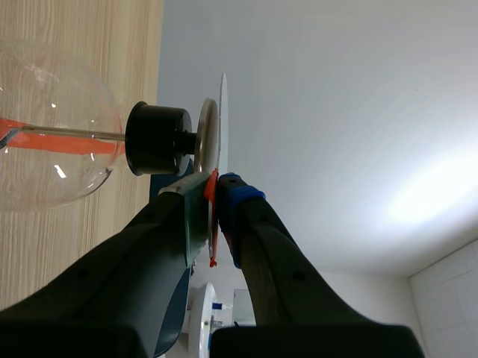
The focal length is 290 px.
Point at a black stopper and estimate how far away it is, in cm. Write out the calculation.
Location: (160, 141)
Opposite edges: (125, 138), (195, 138)
Size in pixels = 195 − 125 = 70 px
Physical size ≈ 3.3 cm
Distance from the camera = focal length × physical size ÷ size in pixels = 290 × 3.3 ÷ 70 = 13.7 cm
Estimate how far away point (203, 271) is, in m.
2.705
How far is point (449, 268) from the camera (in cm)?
225.3
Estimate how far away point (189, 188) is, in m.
0.108
